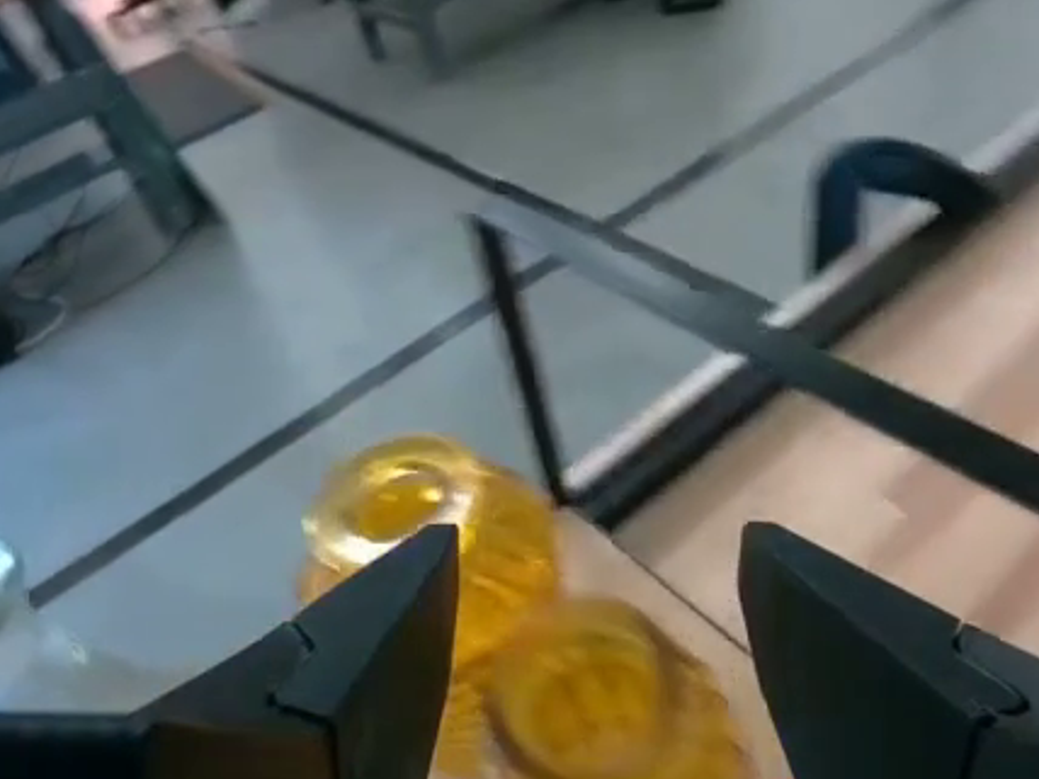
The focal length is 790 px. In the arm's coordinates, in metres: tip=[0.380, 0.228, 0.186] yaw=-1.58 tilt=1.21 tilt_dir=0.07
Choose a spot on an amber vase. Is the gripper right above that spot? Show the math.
Amber vase: pixel (593, 695)
Going straight down, the gripper lands: below the picture
Gap right in the picture ≈ -0.010 m
Gap up in the picture ≈ 0.009 m
Picture right, in the arm's axes = (cos(yaw), sin(yaw)) = (cos(-1.58), sin(-1.58)) = (-0.009, -1.000)
Picture up, in the arm's axes = (-sin(yaw), cos(yaw)) = (1.000, -0.009)
Move = gap right · picture right + gap up · picture up = -0.010 · (-0.009, -1.000) + 0.009 · (1.000, -0.009) = (0.009, 0.010) m
Target = tip + move = (0.380, 0.228) + (0.009, 0.010) = (0.389, 0.238) m
Distance to move = √(0.009² + 0.010²) = 0.013 m
Lined up (within 0.02 m)? 0.013 < 0.02, so yes
